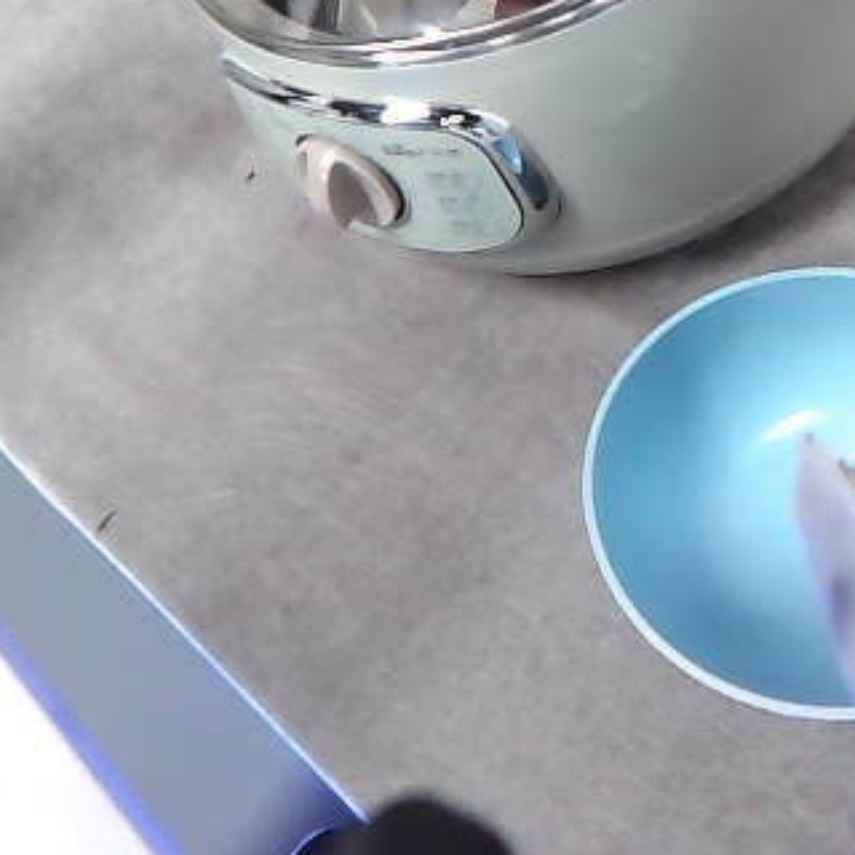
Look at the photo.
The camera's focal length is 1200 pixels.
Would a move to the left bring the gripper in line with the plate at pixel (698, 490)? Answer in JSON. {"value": false}
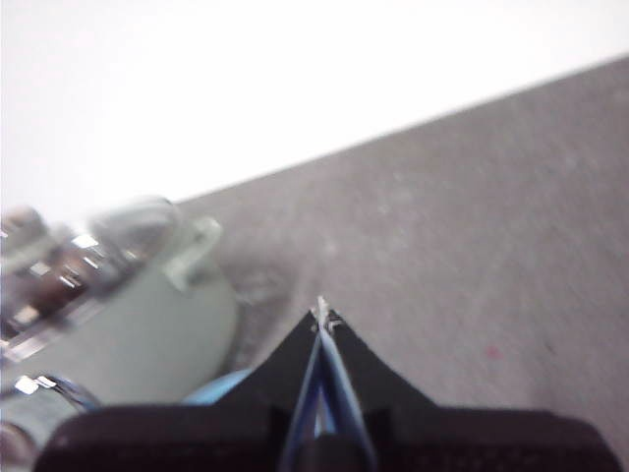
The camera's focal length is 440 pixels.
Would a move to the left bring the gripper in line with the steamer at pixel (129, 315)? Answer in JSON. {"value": true}
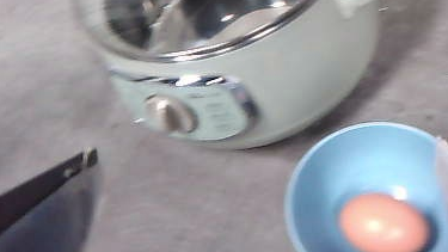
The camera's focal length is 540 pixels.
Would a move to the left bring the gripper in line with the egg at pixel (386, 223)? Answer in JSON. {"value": false}
